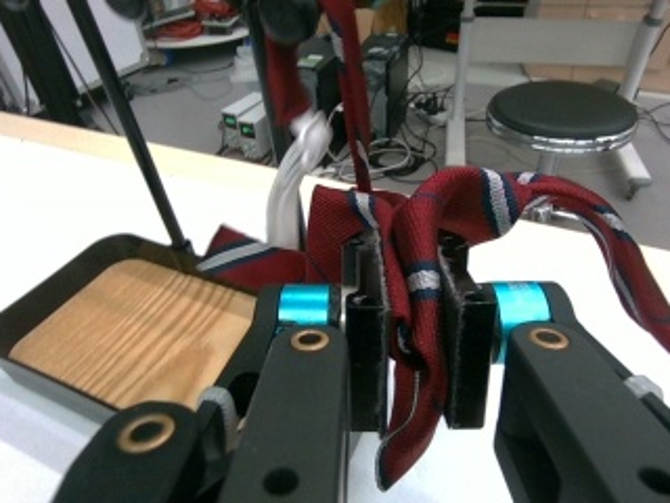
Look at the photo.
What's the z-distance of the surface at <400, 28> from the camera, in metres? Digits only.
2.445

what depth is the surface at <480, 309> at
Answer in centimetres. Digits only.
7.9

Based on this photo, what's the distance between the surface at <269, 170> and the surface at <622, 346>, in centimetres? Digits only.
32.6

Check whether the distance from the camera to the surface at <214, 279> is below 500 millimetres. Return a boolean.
true

